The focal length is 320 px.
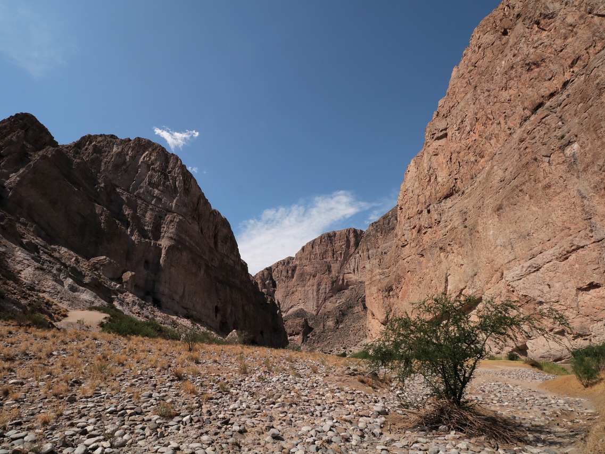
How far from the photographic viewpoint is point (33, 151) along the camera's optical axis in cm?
3753

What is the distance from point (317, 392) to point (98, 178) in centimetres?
4797

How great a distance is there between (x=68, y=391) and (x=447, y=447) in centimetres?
829

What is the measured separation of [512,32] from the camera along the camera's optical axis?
3203 centimetres

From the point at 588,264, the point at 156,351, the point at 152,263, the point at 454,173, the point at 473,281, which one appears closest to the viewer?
the point at 156,351

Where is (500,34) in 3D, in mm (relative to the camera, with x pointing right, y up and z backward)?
(21006, 20521, -34648)

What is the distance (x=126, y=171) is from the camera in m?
52.4

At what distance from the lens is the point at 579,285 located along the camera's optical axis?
18.2m

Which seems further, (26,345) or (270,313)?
(270,313)

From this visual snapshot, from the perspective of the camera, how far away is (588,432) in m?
6.45

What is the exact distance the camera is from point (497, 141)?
30293 mm

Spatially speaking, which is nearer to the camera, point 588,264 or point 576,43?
point 588,264

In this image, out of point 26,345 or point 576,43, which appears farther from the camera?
point 576,43

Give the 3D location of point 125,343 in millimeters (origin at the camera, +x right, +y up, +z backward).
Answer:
(-8464, -5573, -14728)

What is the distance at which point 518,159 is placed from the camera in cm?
2521

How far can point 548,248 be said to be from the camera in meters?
20.5

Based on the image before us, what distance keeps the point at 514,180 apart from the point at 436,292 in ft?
44.2

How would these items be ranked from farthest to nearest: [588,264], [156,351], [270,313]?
1. [270,313]
2. [588,264]
3. [156,351]

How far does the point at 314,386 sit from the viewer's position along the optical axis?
33.9ft

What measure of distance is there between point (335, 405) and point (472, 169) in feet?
105

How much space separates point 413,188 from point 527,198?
21279 mm

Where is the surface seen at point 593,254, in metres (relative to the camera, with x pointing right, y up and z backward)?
(15.81, -1.52, -17.96)

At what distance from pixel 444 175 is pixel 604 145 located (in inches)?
786
